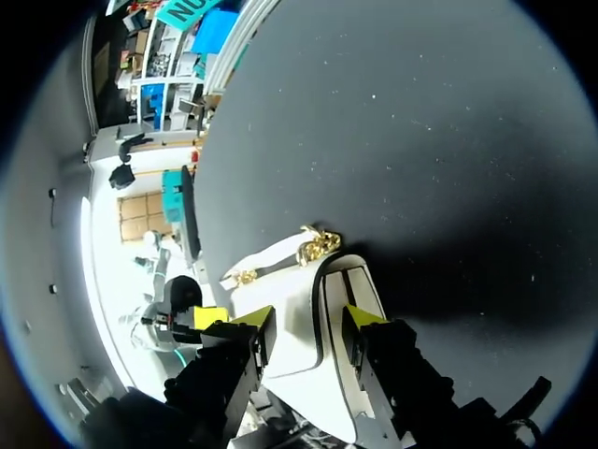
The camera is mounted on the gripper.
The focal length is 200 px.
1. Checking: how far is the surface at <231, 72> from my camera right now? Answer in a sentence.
The surface at <231, 72> is at a depth of 547 mm.
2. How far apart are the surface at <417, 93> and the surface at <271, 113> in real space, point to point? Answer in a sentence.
A string stretched from the surface at <417, 93> to the surface at <271, 113> would measure 161 mm.
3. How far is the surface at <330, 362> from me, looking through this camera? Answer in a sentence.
The image puts the surface at <330, 362> at a depth of 92 mm.
